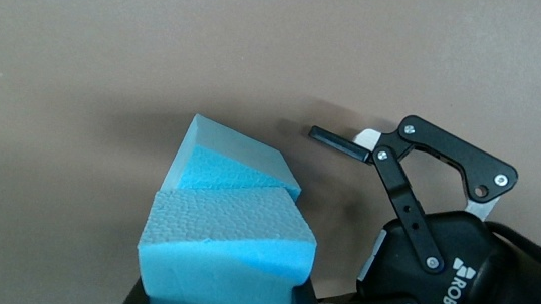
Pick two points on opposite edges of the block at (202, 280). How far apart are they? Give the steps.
Real size: about 5.3 cm
Opposite edges: (143, 281), (306, 279)
Apparent size = sqrt((306 - 143)^2 + (281 - 279)^2) = 163 px
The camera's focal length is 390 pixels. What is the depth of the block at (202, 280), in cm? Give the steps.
Distance from the camera = focal length * real size / apparent size = 390 * 5.3 / 163 = 12.7 cm
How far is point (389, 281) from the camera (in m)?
0.20
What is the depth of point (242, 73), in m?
0.23
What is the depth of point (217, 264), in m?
0.12
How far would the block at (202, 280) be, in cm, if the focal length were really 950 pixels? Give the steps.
Distance from the camera = focal length * real size / apparent size = 950 * 5.3 / 163 = 30.9 cm
